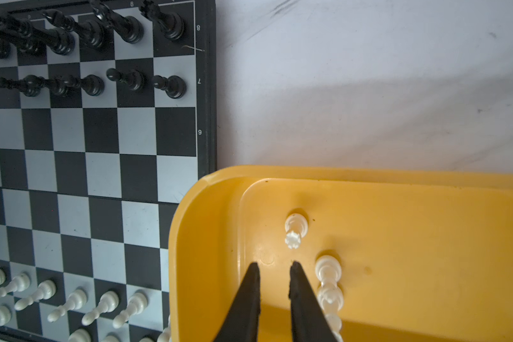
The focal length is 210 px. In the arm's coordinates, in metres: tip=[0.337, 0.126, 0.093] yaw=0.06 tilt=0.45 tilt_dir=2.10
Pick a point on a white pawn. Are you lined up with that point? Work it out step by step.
White pawn: pixel (78, 298)
Where the gripper would land: (290, 218)
Offset right in the image ≈ -0.192 m
Offset up in the image ≈ -0.081 m
Image right, in the arm's axes = (cos(yaw), sin(yaw)) = (cos(0.06), sin(0.06)) = (0.998, 0.060)
Image up, in the arm's axes = (-sin(yaw), cos(yaw)) = (-0.060, 0.998)
Move = offset right × image right + offset up × image up = -0.192 × (0.998, 0.060) + (-0.081) × (-0.060, 0.998) = (-0.187, -0.092) m
New position = tip + move = (0.337, 0.126) + (-0.187, -0.092) = (0.150, 0.034) m
Length of the move = √((-0.187)² + (-0.092)²) = 0.208 m
Lined up (within 0.02 m)? 0.208 ≥ 0.02, so no
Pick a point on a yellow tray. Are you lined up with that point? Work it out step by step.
Yellow tray: pixel (460, 252)
Where the gripper would land: (290, 218)
Offset right in the image ≈ 0.117 m
Offset up in the image ≈ -0.018 m
Image right, in the arm's axes = (cos(yaw), sin(yaw)) = (cos(0.06), sin(0.06)) = (0.998, 0.060)
Image up, in the arm's axes = (-sin(yaw), cos(yaw)) = (-0.060, 0.998)
Move = offset right × image right + offset up × image up = 0.117 × (0.998, 0.060) + (-0.018) × (-0.060, 0.998) = (0.118, -0.011) m
New position = tip + move = (0.337, 0.126) + (0.118, -0.011) = (0.455, 0.115) m
Length of the move = √(0.118² + (-0.011)²) = 0.119 m
Lined up (within 0.02 m)? 0.119 ≥ 0.02, so no
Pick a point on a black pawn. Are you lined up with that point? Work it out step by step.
Black pawn: pixel (173, 85)
Where the gripper would land: (290, 218)
Offset right in the image ≈ -0.082 m
Offset up in the image ≈ 0.092 m
Image right, in the arm's axes = (cos(yaw), sin(yaw)) = (cos(0.06), sin(0.06)) = (0.998, 0.060)
Image up, in the arm's axes = (-sin(yaw), cos(yaw)) = (-0.060, 0.998)
Move = offset right × image right + offset up × image up = -0.082 × (0.998, 0.060) + 0.092 × (-0.060, 0.998) = (-0.087, 0.087) m
New position = tip + move = (0.337, 0.126) + (-0.087, 0.087) = (0.250, 0.213) m
Length of the move = √((-0.087)² + 0.087²) = 0.123 m
Lined up (within 0.02 m)? 0.123 ≥ 0.02, so no
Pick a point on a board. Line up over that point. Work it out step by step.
Board: pixel (88, 167)
Where the gripper would land: (290, 218)
Offset right in the image ≈ -0.175 m
Offset up in the image ≈ 0.033 m
Image right, in the arm's axes = (cos(yaw), sin(yaw)) = (cos(0.06), sin(0.06)) = (0.998, 0.060)
Image up, in the arm's axes = (-sin(yaw), cos(yaw)) = (-0.060, 0.998)
Move = offset right × image right + offset up × image up = -0.175 × (0.998, 0.060) + 0.033 × (-0.060, 0.998) = (-0.177, 0.022) m
New position = tip + move = (0.337, 0.126) + (-0.177, 0.022) = (0.160, 0.148) m
Length of the move = √((-0.177)² + 0.022²) = 0.178 m
Lined up before the move (within 0.02 m)? 0.178 ≥ 0.02, so no
